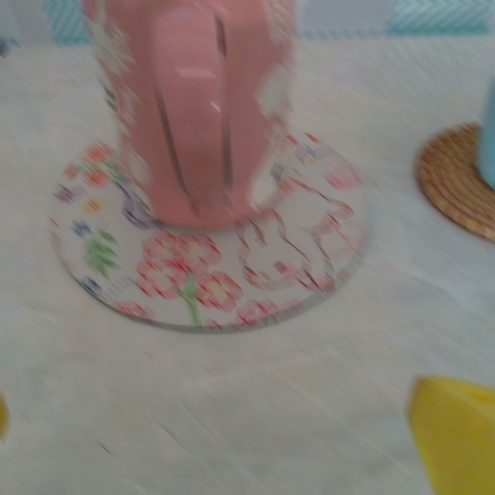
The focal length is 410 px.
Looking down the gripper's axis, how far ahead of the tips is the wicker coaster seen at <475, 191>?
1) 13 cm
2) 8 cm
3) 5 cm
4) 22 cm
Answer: 1
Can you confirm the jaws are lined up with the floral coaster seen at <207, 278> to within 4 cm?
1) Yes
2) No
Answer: 1
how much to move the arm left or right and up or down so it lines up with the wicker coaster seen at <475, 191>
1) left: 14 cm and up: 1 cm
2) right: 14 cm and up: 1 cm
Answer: 2
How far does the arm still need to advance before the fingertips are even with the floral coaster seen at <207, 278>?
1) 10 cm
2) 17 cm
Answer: 1
